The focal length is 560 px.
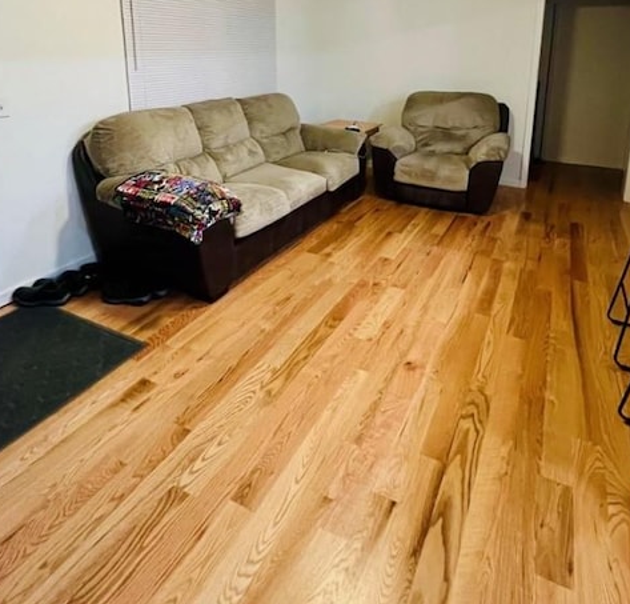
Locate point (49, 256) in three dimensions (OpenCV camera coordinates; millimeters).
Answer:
(-1588, -271, 3436)

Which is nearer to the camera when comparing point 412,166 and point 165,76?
point 165,76

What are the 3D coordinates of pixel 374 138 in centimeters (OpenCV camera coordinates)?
(55, -148, 504)

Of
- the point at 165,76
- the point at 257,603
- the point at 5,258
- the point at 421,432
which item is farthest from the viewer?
the point at 165,76

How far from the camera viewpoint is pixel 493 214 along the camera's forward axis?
190 inches

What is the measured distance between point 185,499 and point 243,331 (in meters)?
1.18

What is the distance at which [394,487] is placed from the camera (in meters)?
1.90

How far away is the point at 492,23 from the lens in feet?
17.0

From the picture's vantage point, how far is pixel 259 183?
13.1 feet

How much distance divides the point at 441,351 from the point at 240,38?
3419 mm

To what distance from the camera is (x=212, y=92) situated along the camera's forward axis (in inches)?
179

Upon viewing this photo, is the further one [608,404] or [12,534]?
[608,404]

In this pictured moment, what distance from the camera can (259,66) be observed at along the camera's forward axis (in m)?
5.06

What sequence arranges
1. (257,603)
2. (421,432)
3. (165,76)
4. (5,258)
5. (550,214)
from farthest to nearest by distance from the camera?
(550,214), (165,76), (5,258), (421,432), (257,603)

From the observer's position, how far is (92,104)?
3522 millimetres

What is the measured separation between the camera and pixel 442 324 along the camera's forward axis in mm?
2968

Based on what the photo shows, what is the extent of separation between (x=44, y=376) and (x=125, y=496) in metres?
0.95

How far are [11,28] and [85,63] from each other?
19.5 inches

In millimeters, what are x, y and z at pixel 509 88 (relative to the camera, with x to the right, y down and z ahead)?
(1883, -2059, 5314)

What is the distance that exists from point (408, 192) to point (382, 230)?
0.75 m

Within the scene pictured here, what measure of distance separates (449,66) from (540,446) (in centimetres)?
452

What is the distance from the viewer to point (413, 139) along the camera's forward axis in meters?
5.27
